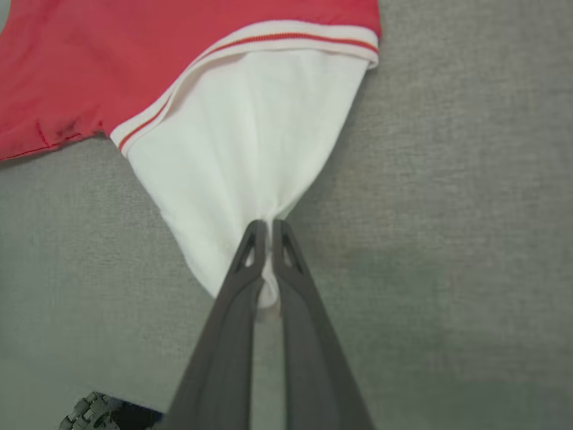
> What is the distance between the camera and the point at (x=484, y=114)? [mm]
112 mm
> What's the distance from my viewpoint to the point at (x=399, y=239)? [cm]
12.1 cm
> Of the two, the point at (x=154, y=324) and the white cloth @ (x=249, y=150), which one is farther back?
the point at (x=154, y=324)
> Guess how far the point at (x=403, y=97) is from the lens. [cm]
12.3 cm
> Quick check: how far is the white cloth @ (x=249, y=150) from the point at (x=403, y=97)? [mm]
68 mm
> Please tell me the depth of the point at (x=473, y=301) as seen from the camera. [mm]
111 mm
